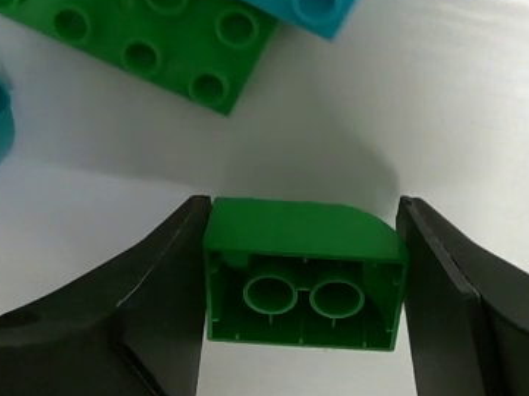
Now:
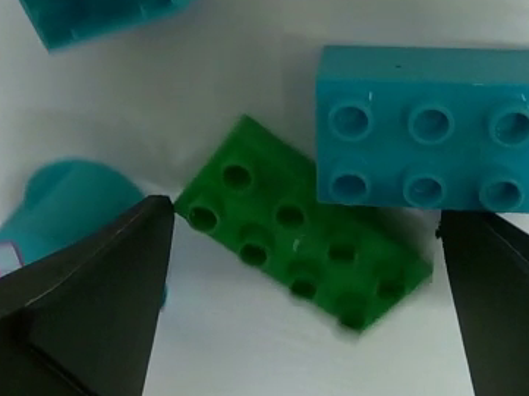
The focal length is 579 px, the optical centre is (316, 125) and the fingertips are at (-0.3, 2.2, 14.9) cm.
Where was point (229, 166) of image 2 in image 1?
out of view
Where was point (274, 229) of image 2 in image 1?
out of view
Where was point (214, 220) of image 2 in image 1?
out of view
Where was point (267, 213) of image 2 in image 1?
out of view
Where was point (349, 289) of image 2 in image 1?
[195, 47]
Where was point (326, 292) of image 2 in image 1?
[168, 58]
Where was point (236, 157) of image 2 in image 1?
out of view
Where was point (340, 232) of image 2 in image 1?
out of view
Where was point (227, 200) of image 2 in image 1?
out of view
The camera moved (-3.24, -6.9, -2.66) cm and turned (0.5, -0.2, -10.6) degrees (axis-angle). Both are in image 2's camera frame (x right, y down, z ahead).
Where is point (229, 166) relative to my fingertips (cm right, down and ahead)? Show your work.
In image 1: out of view, so can't triangulate
Depth ≈ 13.8 cm
Right of the camera = (x - centre x) * depth / focal length = (229 - 316) * 13.8 / 579 = -2.1 cm
Down from the camera = (y - centre y) * depth / focal length = (166 - 125) * 13.8 / 579 = 1.0 cm
Offset = (right, down, depth) - fingertips = (-2.1, 1.0, 13.8) - (-0.3, 2.2, 14.9) = (-1.8, -1.2, -1.1) cm
Would the fingertips close on that exact spot? maybe
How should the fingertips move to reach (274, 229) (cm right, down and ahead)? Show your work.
In image 1: out of view, so can't triangulate
Depth ≈ 14.6 cm
Right of the camera = (x - centre x) * depth / focal length = (274 - 316) * 14.6 / 579 = -1.1 cm
Down from the camera = (y - centre y) * depth / focal length = (229 - 125) * 14.6 / 579 = 2.6 cm
Offset = (right, down, depth) - fingertips = (-1.1, 2.6, 14.6) - (-0.3, 2.2, 14.9) = (-0.8, 0.4, -0.3) cm
Would the fingertips close on that exact spot? yes
